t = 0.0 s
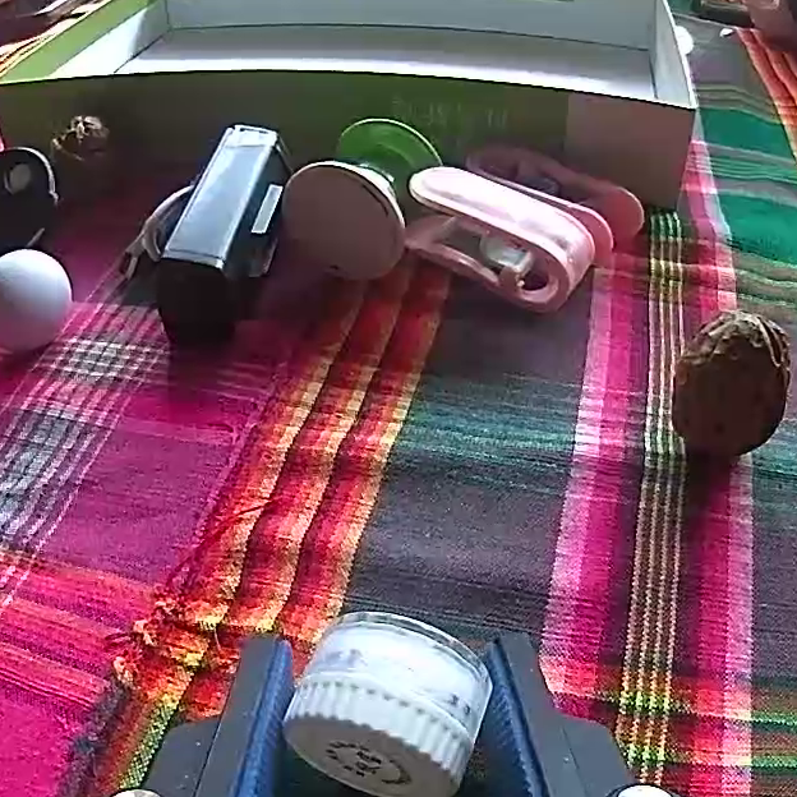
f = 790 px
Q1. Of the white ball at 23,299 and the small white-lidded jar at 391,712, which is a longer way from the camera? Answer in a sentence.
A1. I'd go with the white ball.

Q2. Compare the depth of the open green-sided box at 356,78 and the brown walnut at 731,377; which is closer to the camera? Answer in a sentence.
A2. The brown walnut is the nearer one.

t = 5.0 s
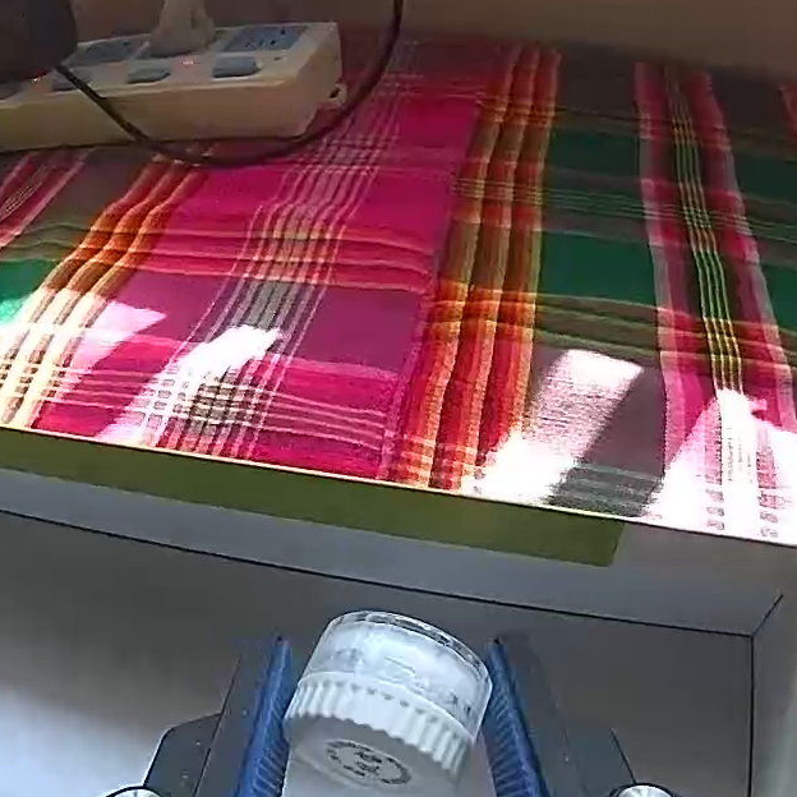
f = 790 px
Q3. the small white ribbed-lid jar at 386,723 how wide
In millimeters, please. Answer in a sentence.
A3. It's about 26 millimeters across.

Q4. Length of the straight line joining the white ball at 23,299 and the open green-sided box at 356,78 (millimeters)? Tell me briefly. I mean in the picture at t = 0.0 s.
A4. About 113 millimeters, straight-line.

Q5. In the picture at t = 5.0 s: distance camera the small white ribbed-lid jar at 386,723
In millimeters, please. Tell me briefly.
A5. 98 millimeters, roughly.

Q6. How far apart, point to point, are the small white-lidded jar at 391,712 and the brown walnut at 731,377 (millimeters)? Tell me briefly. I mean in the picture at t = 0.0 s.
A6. approx 93 millimeters

